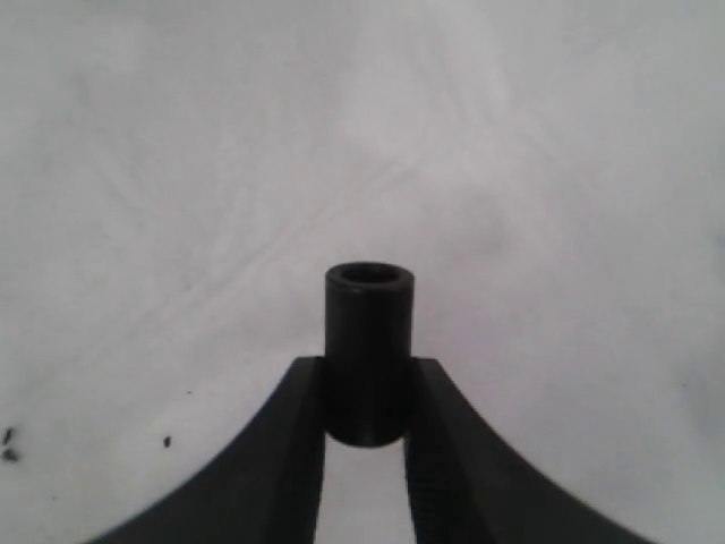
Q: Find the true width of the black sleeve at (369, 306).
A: about 0.017m
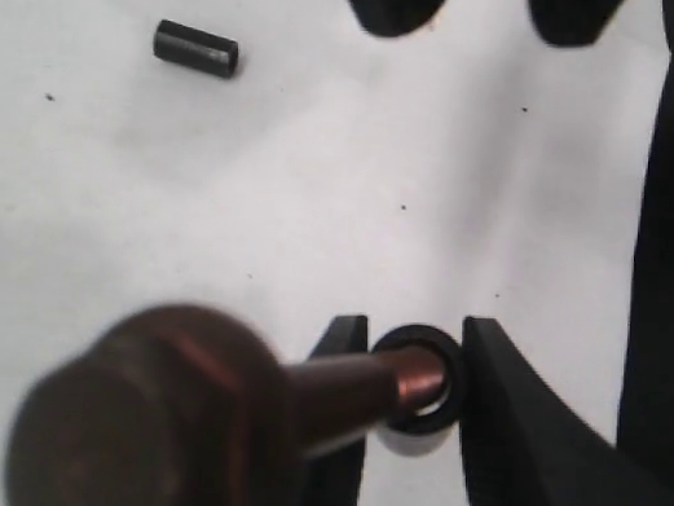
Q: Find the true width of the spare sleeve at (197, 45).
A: about 0.016m
